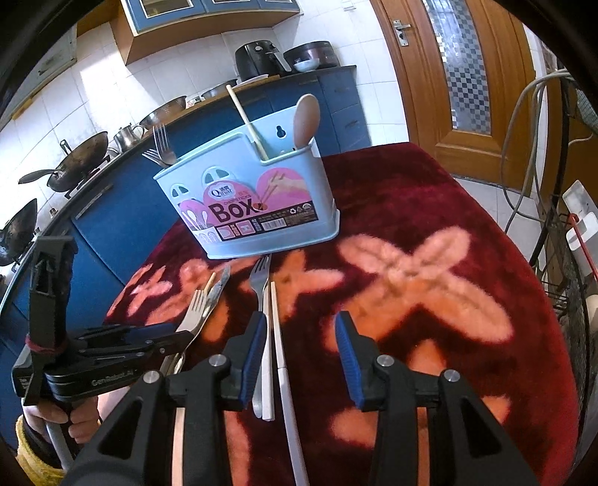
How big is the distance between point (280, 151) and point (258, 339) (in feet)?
0.71

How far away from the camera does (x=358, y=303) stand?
0.17 m

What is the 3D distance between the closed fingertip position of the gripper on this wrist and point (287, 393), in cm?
5.1

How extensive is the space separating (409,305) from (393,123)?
4.980 ft

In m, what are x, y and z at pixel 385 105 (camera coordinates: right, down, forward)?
(0.555, -0.996, 1.159)

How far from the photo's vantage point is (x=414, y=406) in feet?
0.17

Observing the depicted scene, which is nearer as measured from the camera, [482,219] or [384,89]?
[482,219]

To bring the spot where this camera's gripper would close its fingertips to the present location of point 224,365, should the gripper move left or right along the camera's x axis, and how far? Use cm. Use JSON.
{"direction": "left", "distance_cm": 2.9}

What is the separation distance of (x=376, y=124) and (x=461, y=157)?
0.61 m

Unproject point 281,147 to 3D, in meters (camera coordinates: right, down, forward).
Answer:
(-0.021, -0.128, 0.239)

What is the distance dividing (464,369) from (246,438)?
149mm

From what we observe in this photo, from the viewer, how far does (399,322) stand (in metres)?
0.15

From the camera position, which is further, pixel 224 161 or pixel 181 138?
pixel 181 138

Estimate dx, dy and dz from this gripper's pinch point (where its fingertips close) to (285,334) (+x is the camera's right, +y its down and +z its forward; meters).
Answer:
(-0.012, 0.022, 0.044)

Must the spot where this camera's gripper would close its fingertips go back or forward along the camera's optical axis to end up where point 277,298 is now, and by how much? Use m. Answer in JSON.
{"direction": "forward", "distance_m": 0.076}

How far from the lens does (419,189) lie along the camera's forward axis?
0.27 meters

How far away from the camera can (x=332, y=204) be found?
0.831 ft

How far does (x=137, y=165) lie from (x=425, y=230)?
0.74 meters

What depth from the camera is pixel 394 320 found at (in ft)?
0.49

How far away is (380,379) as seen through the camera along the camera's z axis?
0.233 ft

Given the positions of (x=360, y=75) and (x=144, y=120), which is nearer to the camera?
(x=144, y=120)

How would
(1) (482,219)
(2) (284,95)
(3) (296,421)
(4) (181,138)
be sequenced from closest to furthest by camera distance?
(3) (296,421)
(1) (482,219)
(4) (181,138)
(2) (284,95)

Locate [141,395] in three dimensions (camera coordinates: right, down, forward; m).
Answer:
(-0.054, 0.046, 0.054)

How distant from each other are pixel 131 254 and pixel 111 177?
0.26 meters

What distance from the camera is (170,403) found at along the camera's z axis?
62 millimetres

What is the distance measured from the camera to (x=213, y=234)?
0.27m

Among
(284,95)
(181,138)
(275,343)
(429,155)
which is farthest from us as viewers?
(284,95)
